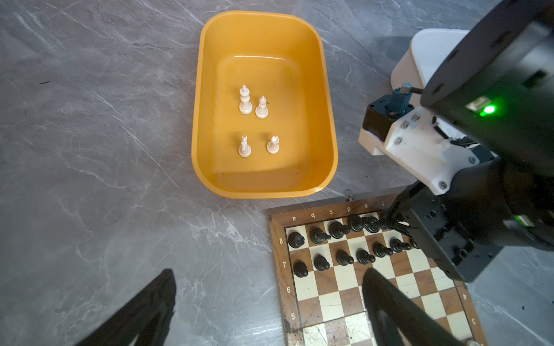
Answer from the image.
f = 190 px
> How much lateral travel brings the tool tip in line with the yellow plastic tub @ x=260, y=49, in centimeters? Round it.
left 1 centimeter
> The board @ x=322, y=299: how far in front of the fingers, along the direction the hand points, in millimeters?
~78 millimeters
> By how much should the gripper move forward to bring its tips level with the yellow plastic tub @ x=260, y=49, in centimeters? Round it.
~30 centimeters
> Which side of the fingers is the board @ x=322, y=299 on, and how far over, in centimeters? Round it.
right 6 centimeters
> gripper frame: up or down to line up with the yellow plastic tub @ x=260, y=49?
up
